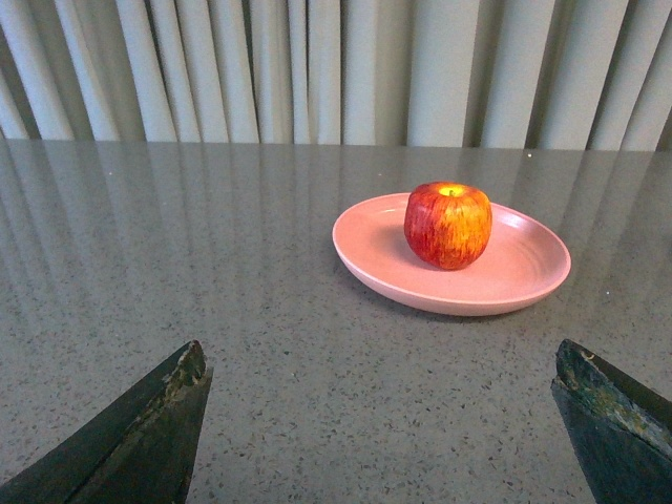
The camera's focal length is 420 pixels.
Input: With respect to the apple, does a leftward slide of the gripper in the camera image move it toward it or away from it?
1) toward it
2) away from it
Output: 2
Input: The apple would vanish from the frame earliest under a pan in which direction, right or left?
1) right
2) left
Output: 2
